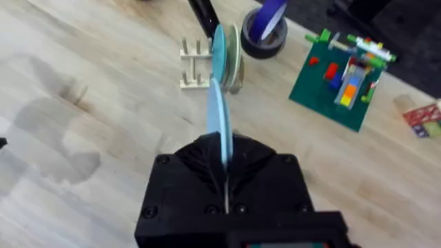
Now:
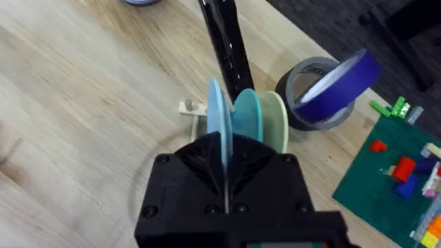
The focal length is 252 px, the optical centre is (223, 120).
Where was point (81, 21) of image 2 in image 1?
[114, 15]
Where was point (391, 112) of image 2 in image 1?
[319, 39]
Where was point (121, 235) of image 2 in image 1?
[155, 136]
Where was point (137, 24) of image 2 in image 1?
[147, 11]
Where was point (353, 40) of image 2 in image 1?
hidden
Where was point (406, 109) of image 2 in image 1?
[329, 35]
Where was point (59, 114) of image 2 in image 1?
[107, 69]
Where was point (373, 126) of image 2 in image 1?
[309, 51]
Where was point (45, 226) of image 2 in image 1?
[107, 136]
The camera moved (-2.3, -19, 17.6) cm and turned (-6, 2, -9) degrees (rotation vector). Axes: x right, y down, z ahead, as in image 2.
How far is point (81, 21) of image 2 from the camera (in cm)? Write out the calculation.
Same point in image 1: (114, 15)
Lens distortion: small
With the camera's turn undone = (114, 15) rotated by (6, -2, 9) degrees = (118, -37)
Parallax in y = -37 - 21 = -58 px
Pixels from centre = -37 - 120 = -157 px
Depth = (focal length * move down - pixels from centre * move ahead) / parallax = (252 * (-19) - (-157) * 17.6) / (-58) = (-4788 - (-2763.2)) / (-58) = -2024.8 / (-58) = 34.9 cm
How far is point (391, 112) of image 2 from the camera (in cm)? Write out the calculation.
Same point in image 1: (319, 39)
Lens distortion: small
With the camera's turn undone = (319, 39) rotated by (6, -2, 9) degrees = (326, 26)
Parallax in y = 26 - 112 = -86 px
Pixels from centre = 26 - 120 = -94 px
Depth = (focal length * move down - pixels from centre * move ahead) / parallax = (252 * (-19) - (-94) * 17.6) / (-86) = (-4788 - (-1654.4)) / (-86) = -3133.6 / (-86) = 36.4 cm
